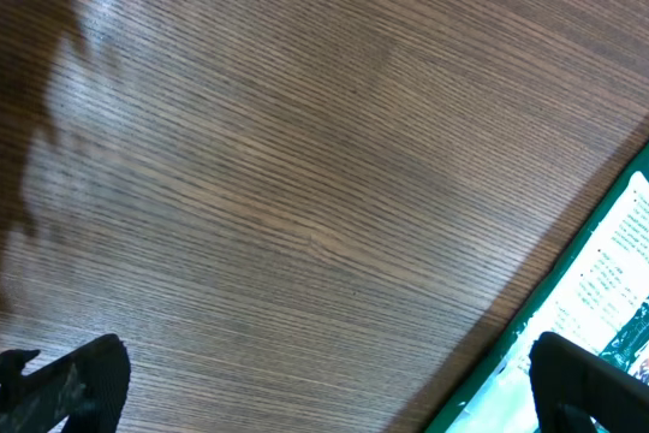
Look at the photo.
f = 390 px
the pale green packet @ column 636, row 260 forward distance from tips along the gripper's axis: 10.3 cm
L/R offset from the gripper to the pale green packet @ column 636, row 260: 16.1 cm right
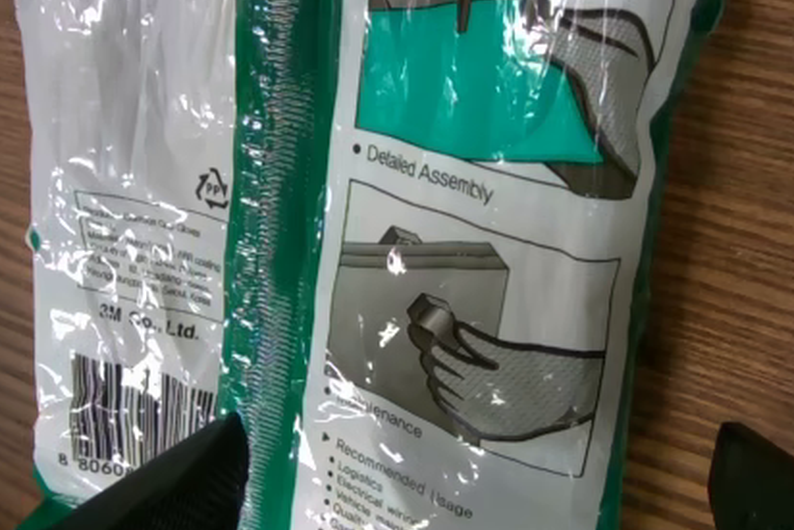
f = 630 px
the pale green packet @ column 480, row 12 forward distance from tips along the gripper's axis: 2.0 cm
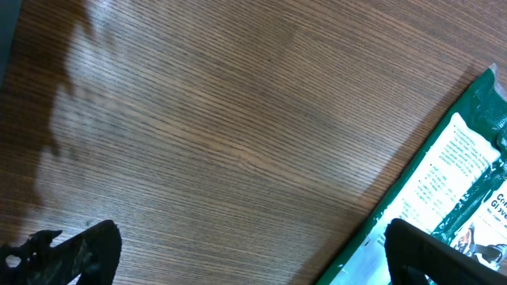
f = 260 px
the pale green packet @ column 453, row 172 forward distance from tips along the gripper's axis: 10.2 cm
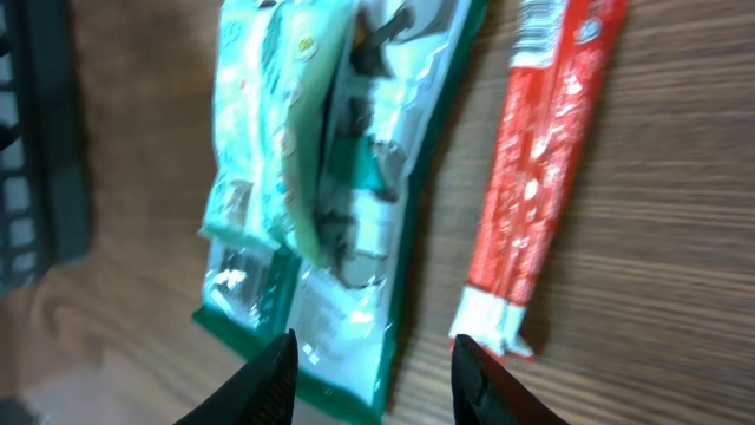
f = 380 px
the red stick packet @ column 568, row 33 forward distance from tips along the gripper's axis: 6.6 cm
